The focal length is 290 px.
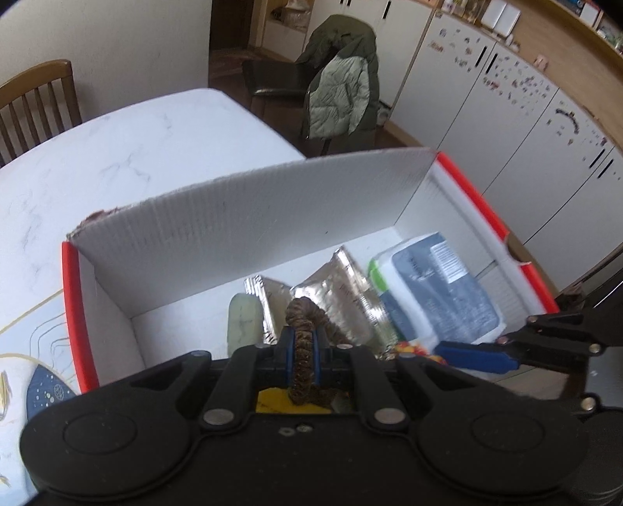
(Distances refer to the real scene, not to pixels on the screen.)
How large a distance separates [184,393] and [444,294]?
0.196 m

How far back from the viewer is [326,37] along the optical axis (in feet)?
3.398

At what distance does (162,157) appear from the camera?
0.297 metres

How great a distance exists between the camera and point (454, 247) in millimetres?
236

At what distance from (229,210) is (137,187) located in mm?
176

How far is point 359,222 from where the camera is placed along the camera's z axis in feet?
0.849

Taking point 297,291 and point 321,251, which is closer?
point 297,291

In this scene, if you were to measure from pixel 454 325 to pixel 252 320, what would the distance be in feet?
0.492

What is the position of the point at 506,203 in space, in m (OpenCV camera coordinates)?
(1.169, -0.362, 1.374)

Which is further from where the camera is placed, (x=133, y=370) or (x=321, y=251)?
(x=321, y=251)

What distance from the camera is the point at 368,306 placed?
8.56 inches

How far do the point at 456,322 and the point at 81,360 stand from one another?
23.3 centimetres

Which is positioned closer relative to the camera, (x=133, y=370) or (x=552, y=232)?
(x=133, y=370)

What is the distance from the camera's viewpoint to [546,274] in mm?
1322

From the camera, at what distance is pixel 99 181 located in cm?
26.3

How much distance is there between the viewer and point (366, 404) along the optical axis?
0.212ft

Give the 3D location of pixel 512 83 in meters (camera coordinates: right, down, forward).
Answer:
(1.060, -0.935, 0.982)
